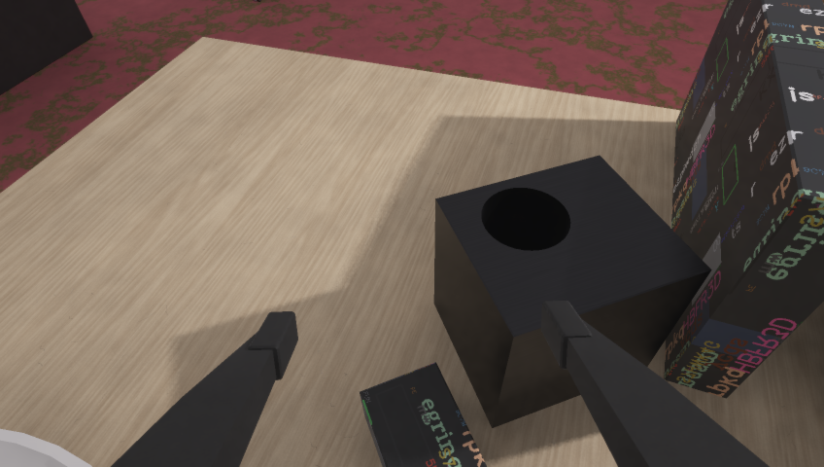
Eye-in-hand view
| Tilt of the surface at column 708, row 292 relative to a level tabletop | 90° |
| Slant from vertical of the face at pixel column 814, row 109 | 90° |
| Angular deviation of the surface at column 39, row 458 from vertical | 48° |
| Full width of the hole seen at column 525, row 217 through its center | 4 cm |
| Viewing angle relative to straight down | 43° |
